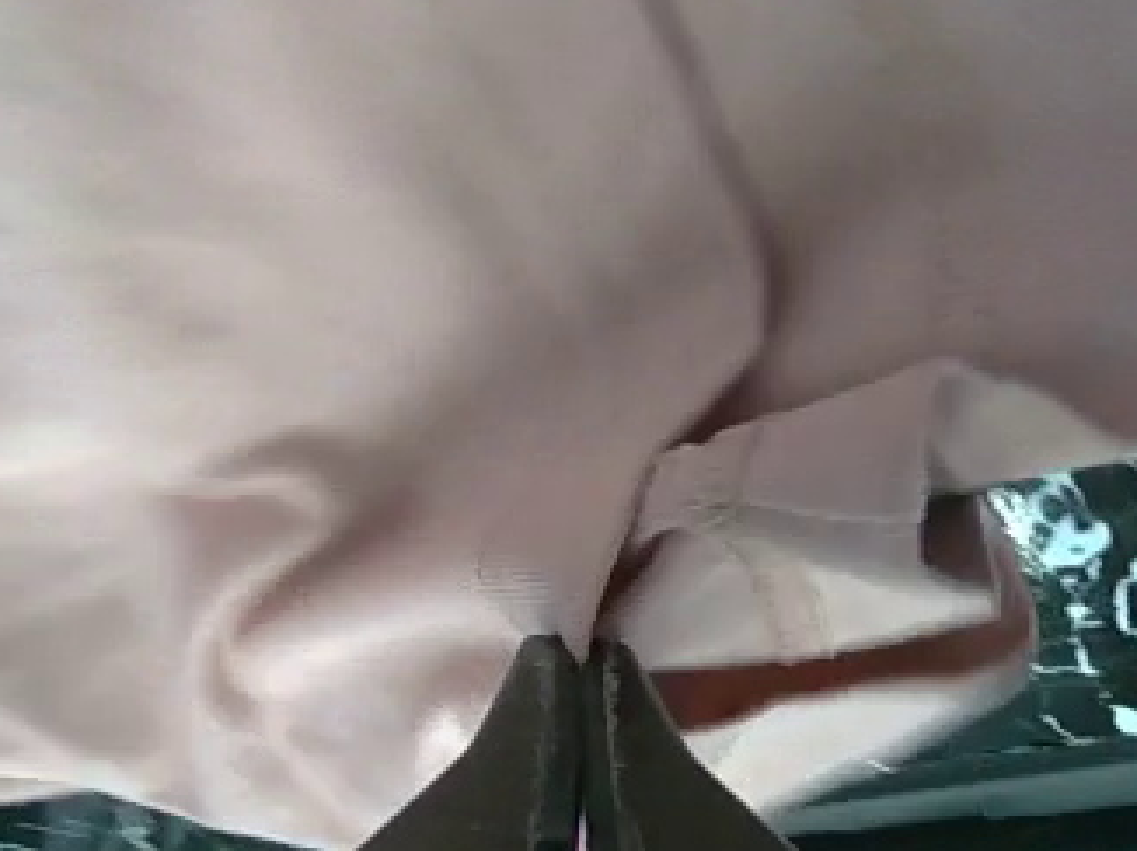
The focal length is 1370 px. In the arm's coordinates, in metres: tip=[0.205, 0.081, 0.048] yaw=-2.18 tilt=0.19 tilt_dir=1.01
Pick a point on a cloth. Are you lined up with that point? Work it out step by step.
Cloth: at (200, 193)
Where the gripper would land: (600, 588)
Error right in the picture: about -0.055 m
Error up in the picture: about 0.025 m
Picture right, in the arm's axes = (cos(yaw), sin(yaw)) = (cos(-2.18), sin(-2.18)) = (-0.572, -0.820)
Picture up, in the arm's axes = (-sin(yaw), cos(yaw)) = (0.820, -0.572)
Move = error right * picture right + error up * picture up = -0.055 * (-0.572, -0.820) + 0.025 * (0.820, -0.572) = (0.052, 0.031) m
New position = tip + move = (0.205, 0.081) + (0.052, 0.031) = (0.257, 0.112) m
Length of the move = sqrt(0.052^2 + 0.031^2) = 0.061 m
Lined up (within 0.02 m)? 0.061 >= 0.02, so no
